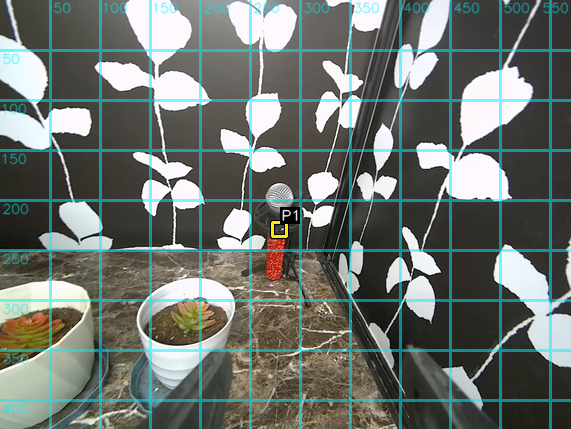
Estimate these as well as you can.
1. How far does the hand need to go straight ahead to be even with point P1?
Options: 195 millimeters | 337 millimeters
337 millimeters
